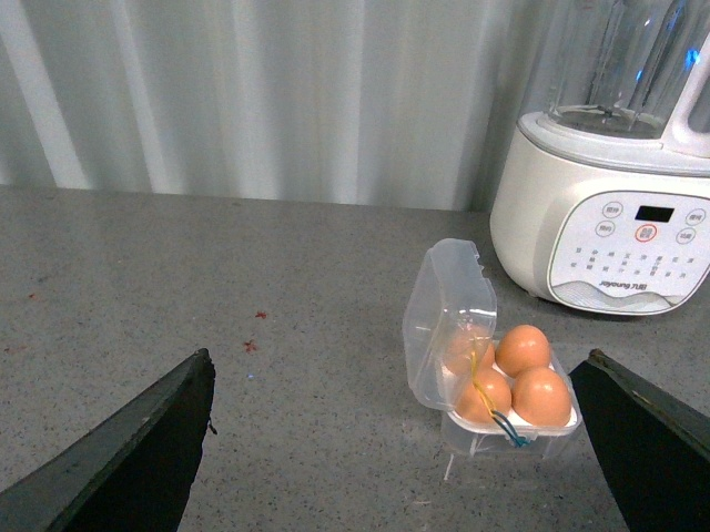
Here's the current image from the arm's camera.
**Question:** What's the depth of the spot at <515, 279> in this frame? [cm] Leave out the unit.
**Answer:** 49.9

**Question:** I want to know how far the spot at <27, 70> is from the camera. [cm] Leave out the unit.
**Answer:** 61.9

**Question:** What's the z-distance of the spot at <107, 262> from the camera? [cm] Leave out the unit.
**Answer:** 52.6

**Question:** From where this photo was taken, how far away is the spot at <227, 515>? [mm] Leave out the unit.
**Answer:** 280

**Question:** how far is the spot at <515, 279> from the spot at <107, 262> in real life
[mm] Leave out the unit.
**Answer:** 478

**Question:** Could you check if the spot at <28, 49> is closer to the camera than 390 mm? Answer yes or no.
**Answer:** no

